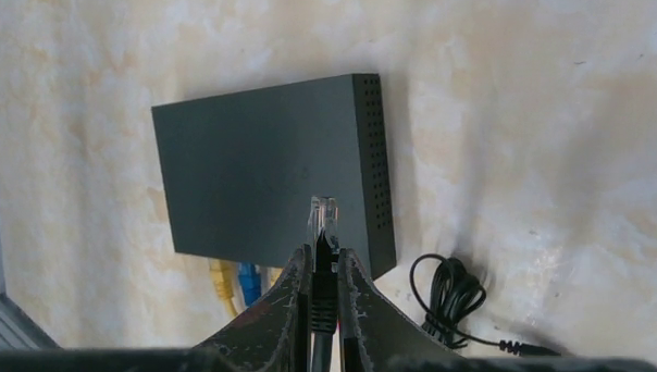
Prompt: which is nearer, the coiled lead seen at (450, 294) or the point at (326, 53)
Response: The coiled lead seen at (450, 294)

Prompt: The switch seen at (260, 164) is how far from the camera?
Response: 25.8 cm

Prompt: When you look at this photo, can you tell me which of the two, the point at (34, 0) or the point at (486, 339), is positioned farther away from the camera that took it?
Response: The point at (34, 0)

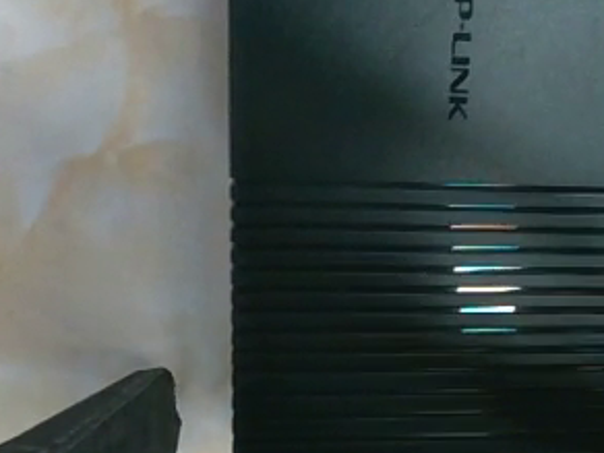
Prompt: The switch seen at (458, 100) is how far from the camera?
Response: 12.4 cm

